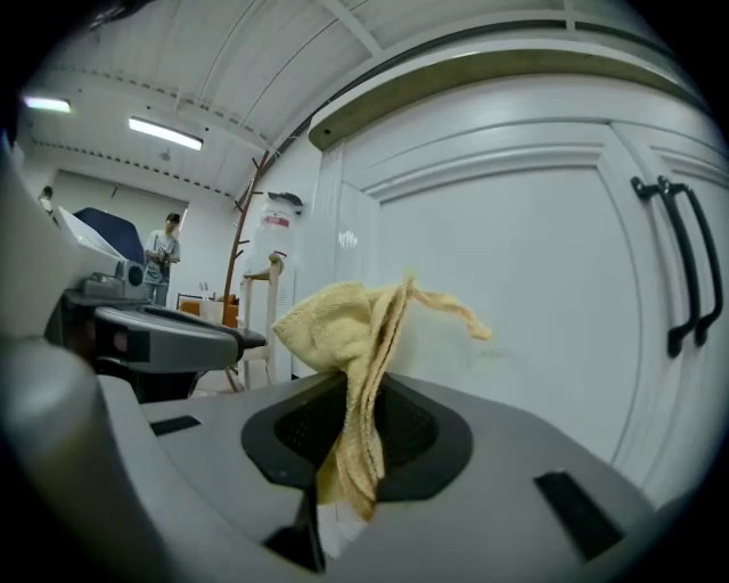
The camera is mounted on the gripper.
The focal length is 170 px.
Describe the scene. A fisheye view shows a gripper in front of a white panelled cabinet with black handles. A yellow cloth is bunched up at the gripper. In the background are a person, a wooden coat stand and ceiling lights in a white room.
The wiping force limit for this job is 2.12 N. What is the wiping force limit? 2.12 N
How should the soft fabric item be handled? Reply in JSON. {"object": "yellow cloth", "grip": "pinch a bunched fold firmly", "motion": "move smoothly", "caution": "keep loose ends from snagging on the handles"}
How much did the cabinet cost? The photo can't show what the cabinet cost.
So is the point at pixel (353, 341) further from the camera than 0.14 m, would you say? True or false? False.
